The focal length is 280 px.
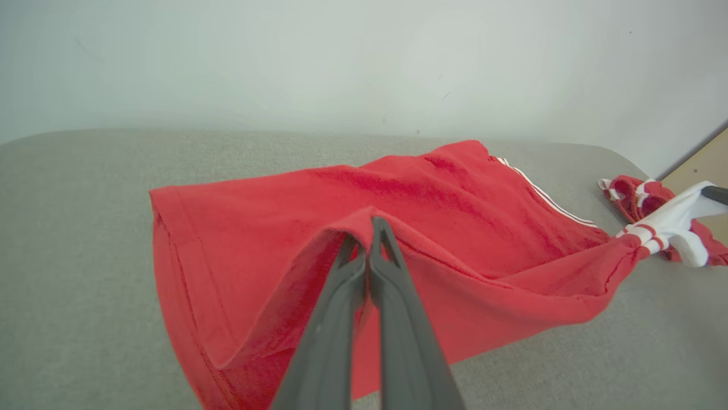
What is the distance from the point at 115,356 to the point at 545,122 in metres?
0.826

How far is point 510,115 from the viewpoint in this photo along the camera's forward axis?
612 mm

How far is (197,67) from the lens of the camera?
1.259 ft

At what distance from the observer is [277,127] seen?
0.492 metres

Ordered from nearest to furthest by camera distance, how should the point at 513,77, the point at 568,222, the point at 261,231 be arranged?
the point at 261,231 → the point at 568,222 → the point at 513,77

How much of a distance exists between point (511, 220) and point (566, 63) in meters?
0.445

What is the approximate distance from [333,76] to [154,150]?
280 mm

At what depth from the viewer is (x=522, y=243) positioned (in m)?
0.299

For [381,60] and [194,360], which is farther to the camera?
[381,60]

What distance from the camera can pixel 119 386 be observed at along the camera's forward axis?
158 mm

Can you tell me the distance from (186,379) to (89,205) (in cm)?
18.8

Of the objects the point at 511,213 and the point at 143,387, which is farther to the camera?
the point at 511,213

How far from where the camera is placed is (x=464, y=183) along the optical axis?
0.335 meters

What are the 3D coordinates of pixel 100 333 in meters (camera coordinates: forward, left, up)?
(0.172, 0.173, -0.085)

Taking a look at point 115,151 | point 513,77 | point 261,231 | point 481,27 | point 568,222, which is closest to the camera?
point 261,231

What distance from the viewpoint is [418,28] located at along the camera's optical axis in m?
0.420

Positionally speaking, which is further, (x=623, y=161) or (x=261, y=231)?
(x=623, y=161)

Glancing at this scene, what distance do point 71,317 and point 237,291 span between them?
0.110m

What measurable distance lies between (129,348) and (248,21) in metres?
0.388

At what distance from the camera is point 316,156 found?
0.339 m

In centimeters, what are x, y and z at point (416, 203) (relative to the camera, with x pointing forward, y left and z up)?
(29.9, -5.6, 0.2)

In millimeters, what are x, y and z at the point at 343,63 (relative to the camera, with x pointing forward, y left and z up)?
(434, 34, 227)

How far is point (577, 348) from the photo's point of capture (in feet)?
0.784
